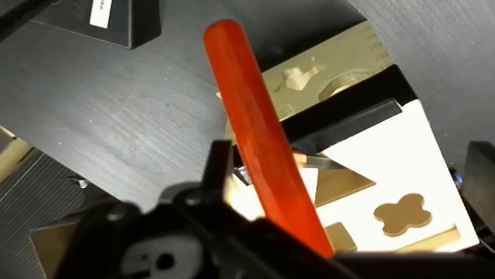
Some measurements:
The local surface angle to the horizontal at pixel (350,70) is 90°.
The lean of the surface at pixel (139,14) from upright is 14°.
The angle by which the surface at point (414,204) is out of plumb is 85°.
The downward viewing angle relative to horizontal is 55°.
